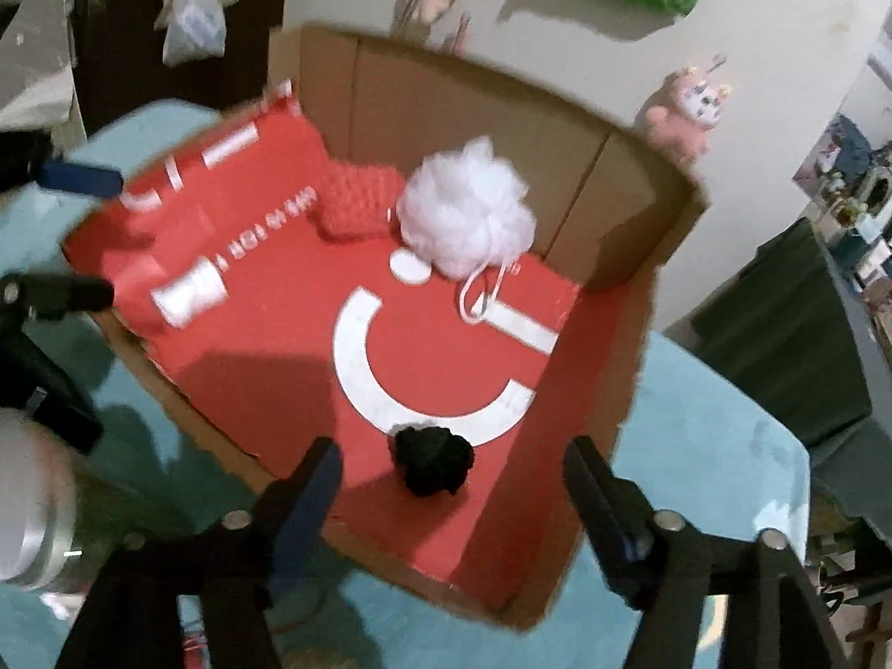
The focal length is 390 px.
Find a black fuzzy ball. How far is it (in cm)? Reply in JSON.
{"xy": [433, 461], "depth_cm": 18.0}
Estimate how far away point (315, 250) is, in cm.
27.7
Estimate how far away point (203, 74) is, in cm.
90.2
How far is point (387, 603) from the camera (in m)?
0.168
